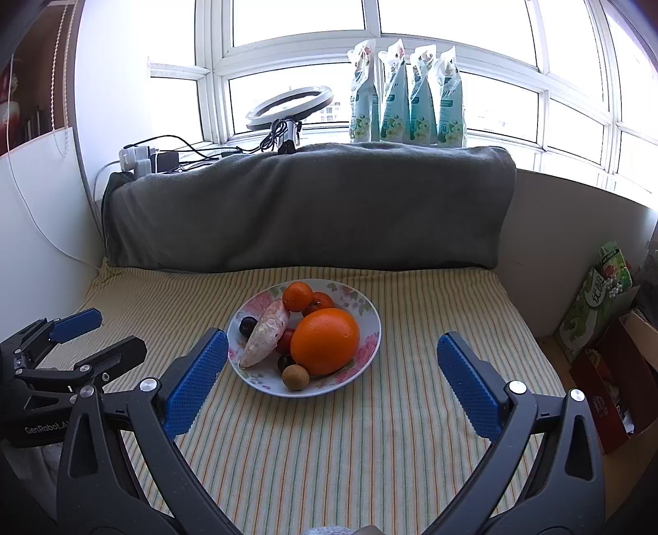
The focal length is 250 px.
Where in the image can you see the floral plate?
(366,305)

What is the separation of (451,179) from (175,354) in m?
0.452

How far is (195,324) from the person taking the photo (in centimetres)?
32.3

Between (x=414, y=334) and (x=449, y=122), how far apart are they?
42.1 centimetres

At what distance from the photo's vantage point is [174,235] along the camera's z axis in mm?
386

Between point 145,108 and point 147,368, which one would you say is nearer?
point 147,368

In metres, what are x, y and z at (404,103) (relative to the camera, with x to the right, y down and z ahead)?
(0.143, -0.305, 0.410)

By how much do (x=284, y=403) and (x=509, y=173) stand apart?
42.4cm

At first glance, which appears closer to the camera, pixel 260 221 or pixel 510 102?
pixel 260 221

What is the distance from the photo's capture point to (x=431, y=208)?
0.341 m

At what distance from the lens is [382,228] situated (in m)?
0.367

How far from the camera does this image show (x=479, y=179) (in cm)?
30.7

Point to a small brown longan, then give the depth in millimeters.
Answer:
(296,377), 210 millimeters

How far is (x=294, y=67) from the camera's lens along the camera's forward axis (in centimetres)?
85.7

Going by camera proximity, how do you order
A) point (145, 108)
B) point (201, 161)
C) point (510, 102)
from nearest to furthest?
point (201, 161), point (145, 108), point (510, 102)

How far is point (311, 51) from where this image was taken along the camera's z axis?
0.765 m

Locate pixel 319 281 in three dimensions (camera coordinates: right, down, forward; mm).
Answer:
(-16, 29, 348)

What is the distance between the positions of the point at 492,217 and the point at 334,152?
0.260 m

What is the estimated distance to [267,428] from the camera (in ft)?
0.650
